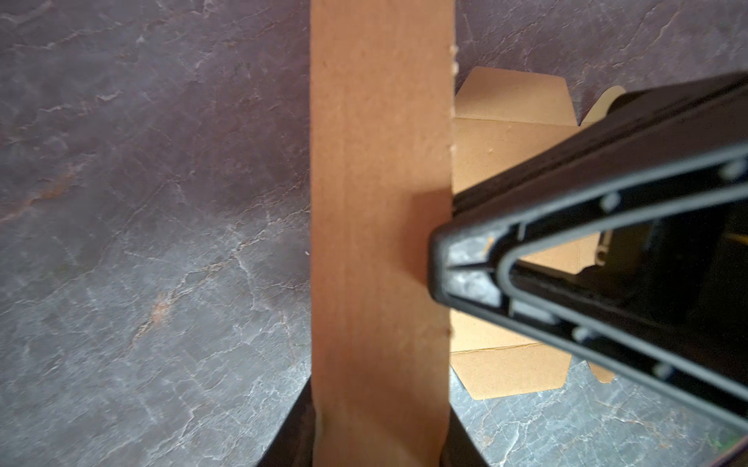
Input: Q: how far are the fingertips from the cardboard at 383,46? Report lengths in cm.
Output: 9.8
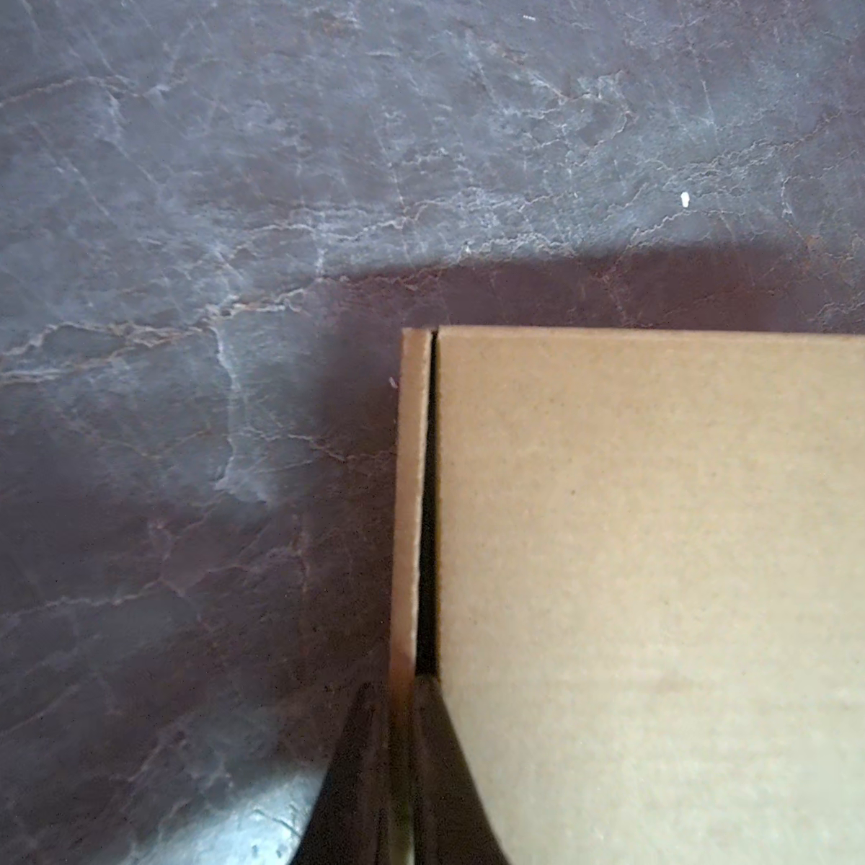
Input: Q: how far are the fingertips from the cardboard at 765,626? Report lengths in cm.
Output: 9.0
